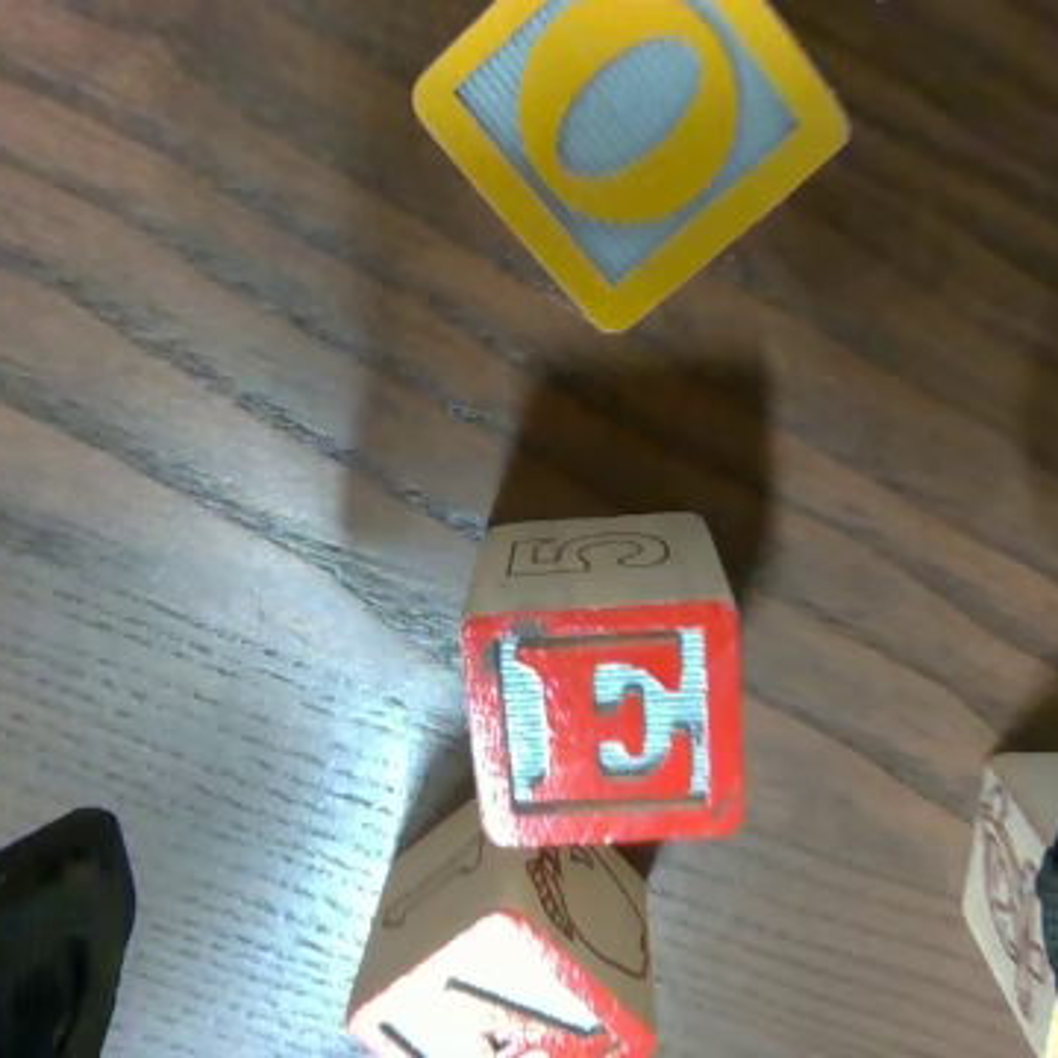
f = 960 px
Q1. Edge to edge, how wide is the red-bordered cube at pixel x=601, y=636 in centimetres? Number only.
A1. 2.9

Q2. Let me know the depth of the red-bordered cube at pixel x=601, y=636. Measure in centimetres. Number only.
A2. 10.2

